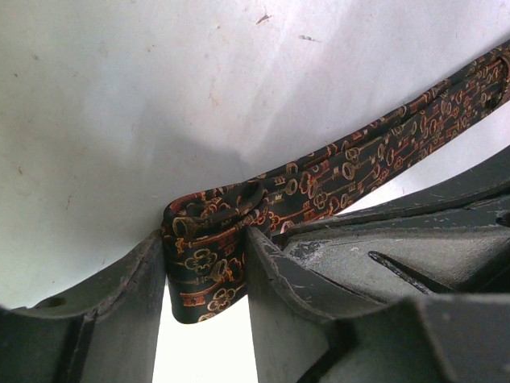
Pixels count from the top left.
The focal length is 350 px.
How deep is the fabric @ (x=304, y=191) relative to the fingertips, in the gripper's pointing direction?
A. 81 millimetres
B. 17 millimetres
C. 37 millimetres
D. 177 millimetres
C. 37 millimetres

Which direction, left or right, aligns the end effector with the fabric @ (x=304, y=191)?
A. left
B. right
B. right

